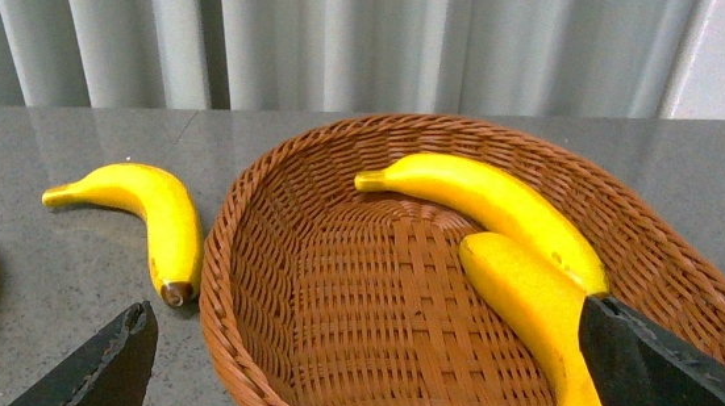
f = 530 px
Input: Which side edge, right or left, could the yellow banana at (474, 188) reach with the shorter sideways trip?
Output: Right.
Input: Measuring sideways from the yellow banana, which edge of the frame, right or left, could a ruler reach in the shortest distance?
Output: Right.
